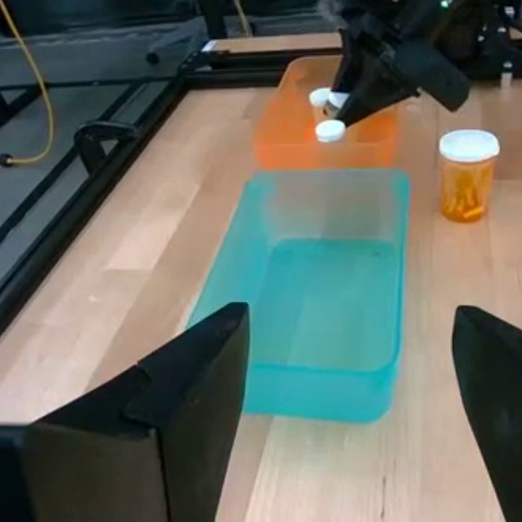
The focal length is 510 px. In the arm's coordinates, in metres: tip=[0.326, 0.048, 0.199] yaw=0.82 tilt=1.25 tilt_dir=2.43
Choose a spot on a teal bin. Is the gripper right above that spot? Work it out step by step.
Teal bin: at (309, 263)
Where the gripper would land: below the image
Gap right in the image ~ -0.034 m
Gap up in the image ~ 0.247 m
Image right, in the arm's axes = (cos(yaw), sin(yaw)) = (cos(0.82), sin(0.82)) = (0.682, 0.731)
Image up, in the arm's axes = (-sin(yaw), cos(yaw)) = (-0.731, 0.682)
Move = gap right * image right + gap up * image up = -0.034 * (0.682, 0.731) + 0.247 * (-0.731, 0.682) = (-0.204, 0.144) m
Target = tip + move = (0.326, 0.048) + (-0.204, 0.144) = (0.122, 0.192) m
Distance to move = sqrt((-0.204)**2 + 0.144**2) = 0.250 m
Lined up (within 0.02 m)? 0.250 >= 0.02, so no
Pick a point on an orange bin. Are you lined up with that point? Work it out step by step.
Orange bin: at (288, 147)
Where the gripper would land: below the image
Gap right in the image ~ -0.045 m
Gap up in the image ~ 0.328 m
Image right, in the arm's axes = (cos(yaw), sin(yaw)) = (cos(0.82), sin(0.82)) = (0.682, 0.731)
Image up, in the arm's axes = (-sin(yaw), cos(yaw)) = (-0.731, 0.682)
Move = gap right * image right + gap up * image up = -0.045 * (0.682, 0.731) + 0.328 * (-0.731, 0.682) = (-0.270, 0.191) m
Target = tip + move = (0.326, 0.048) + (-0.270, 0.191) = (0.056, 0.239) m
Distance to move = sqrt((-0.270)**2 + 0.191**2) = 0.331 m
Lined up (within 0.02 m)? 0.331 >= 0.02, so no
